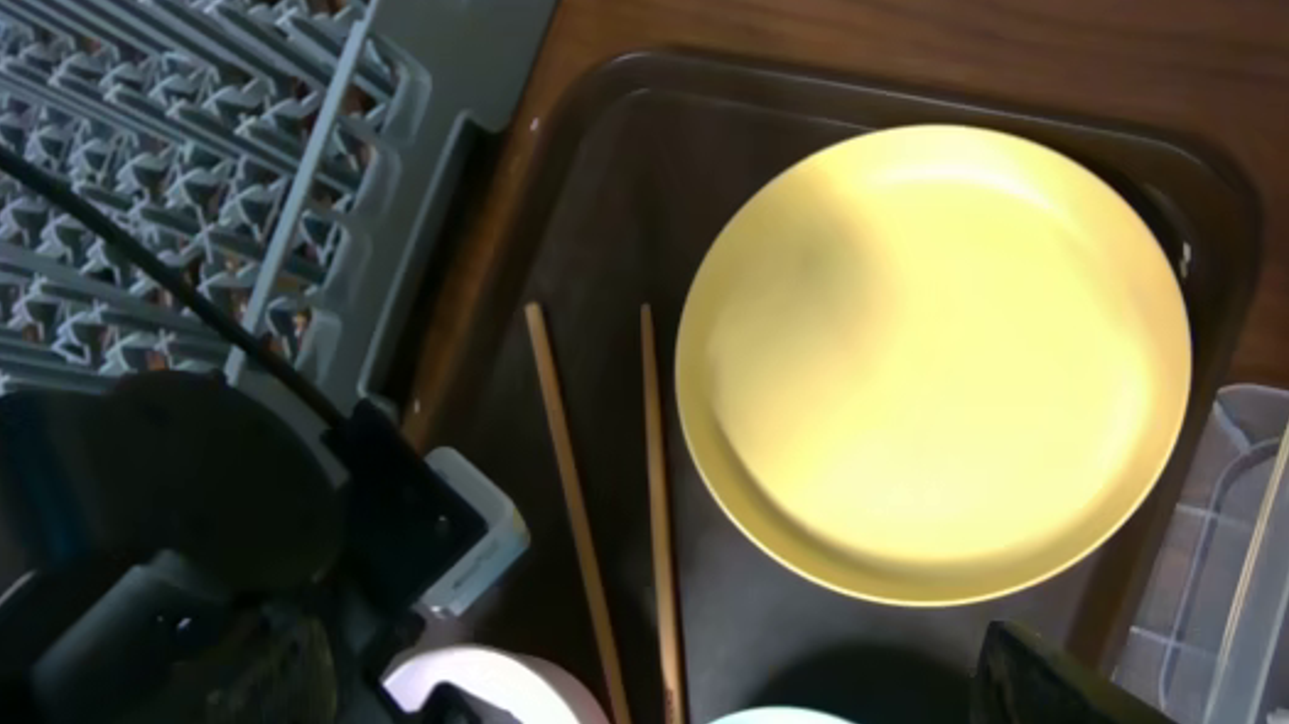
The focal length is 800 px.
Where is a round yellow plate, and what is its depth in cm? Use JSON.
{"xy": [936, 335], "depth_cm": 31.7}
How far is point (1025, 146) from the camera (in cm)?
30.0
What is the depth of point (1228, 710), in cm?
26.1
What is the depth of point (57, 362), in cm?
49.9
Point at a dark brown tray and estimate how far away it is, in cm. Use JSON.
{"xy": [681, 126], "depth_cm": 37.8}
